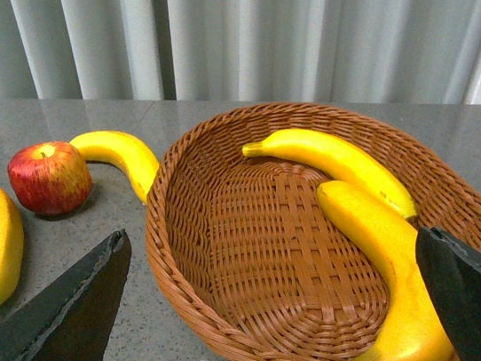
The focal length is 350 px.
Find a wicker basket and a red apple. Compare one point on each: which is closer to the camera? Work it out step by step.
Wicker basket: pixel (249, 262), depth: about 29.0 cm
Red apple: pixel (49, 172), depth: about 33.0 cm
Depths: 29.0 < 33.0
Closer: wicker basket
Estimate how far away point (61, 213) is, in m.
0.354
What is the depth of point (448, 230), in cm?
28.4
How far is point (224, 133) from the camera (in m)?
0.407
